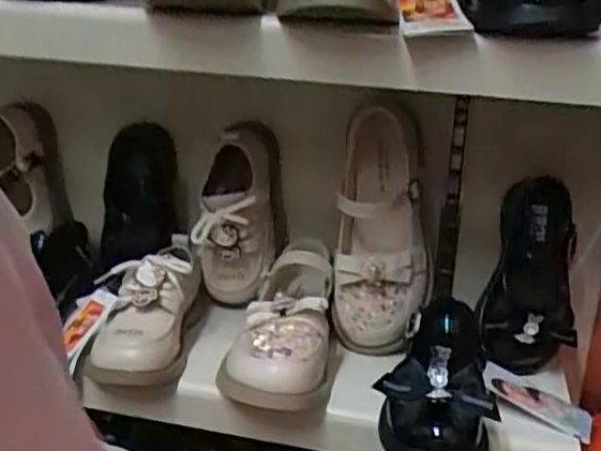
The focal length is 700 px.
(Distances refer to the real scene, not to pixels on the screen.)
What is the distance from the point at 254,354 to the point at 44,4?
1.060 feet

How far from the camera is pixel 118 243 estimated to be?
2.442 feet

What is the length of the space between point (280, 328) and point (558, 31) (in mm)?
308

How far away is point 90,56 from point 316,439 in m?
0.354

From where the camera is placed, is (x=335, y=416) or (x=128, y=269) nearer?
(x=335, y=416)

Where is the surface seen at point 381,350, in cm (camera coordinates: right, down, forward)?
(7.5, 11.5, 63.8)

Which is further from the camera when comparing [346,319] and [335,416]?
[346,319]

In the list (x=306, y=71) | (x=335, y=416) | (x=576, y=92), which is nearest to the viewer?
(x=576, y=92)

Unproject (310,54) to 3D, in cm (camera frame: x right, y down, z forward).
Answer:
(0.7, -11.9, 48.3)

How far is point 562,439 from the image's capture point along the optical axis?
53.1cm

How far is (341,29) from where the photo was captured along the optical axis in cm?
47.4

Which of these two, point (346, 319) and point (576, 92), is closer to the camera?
point (576, 92)

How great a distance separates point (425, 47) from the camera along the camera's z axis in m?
0.481

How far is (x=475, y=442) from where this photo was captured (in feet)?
1.600

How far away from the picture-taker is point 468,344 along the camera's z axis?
61.1cm

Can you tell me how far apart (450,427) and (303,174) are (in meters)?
0.400

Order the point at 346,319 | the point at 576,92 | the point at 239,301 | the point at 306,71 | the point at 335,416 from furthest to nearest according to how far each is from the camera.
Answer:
the point at 239,301
the point at 346,319
the point at 335,416
the point at 306,71
the point at 576,92

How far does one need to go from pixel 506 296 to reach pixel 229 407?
0.262 meters

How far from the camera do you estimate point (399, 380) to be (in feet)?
1.699

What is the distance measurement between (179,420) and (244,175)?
253 mm

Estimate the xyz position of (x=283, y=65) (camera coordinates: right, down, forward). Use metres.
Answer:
(-0.012, -0.115, 0.499)

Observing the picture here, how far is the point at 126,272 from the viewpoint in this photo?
643 millimetres

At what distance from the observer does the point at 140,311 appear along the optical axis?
619 millimetres
